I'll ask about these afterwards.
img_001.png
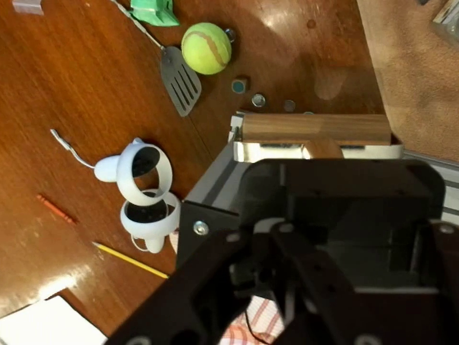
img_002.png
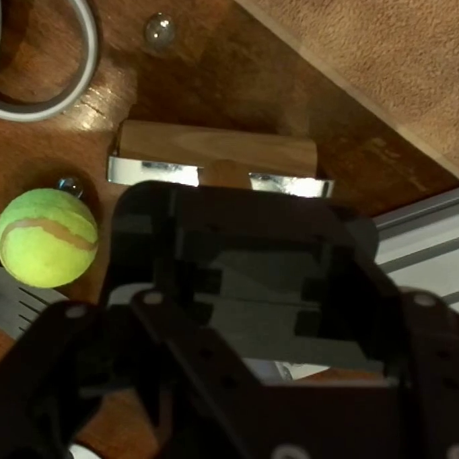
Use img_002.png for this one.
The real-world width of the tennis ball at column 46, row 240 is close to 2.4 in.
